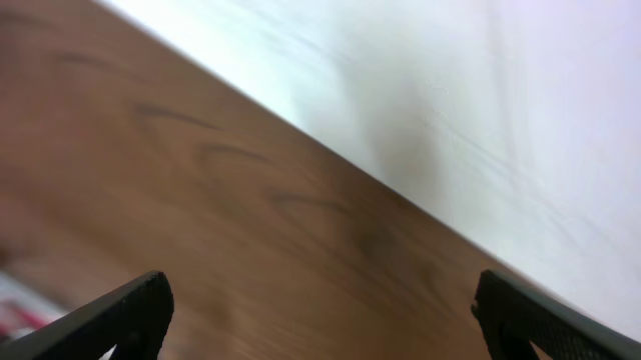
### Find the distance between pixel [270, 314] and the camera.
Approximately 36.4 centimetres.

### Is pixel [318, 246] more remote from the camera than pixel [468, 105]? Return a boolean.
True

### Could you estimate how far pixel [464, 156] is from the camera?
Approximately 34.4 centimetres.

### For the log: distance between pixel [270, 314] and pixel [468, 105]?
Approximately 29.8 centimetres.

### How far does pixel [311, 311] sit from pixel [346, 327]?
Approximately 4.6 centimetres.

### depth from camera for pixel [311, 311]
Approximately 37.9 centimetres.

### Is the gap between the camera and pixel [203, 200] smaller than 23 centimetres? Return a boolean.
False

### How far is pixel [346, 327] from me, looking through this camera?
Approximately 38.4 centimetres.

